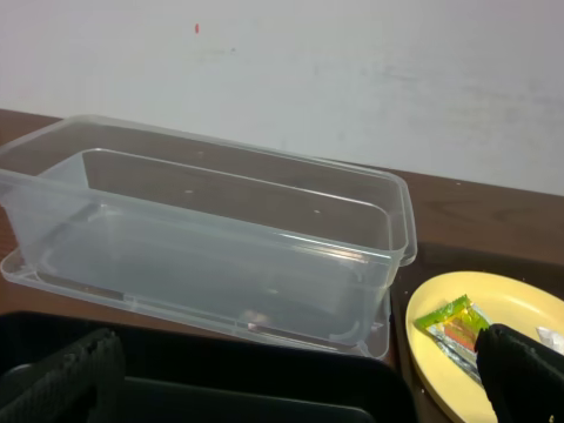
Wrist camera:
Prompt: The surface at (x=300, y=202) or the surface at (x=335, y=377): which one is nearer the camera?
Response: The surface at (x=335, y=377)

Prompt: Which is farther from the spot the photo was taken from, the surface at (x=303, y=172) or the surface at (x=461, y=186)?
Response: The surface at (x=461, y=186)

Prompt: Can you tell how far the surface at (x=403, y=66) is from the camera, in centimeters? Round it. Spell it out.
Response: Fifty-three centimetres

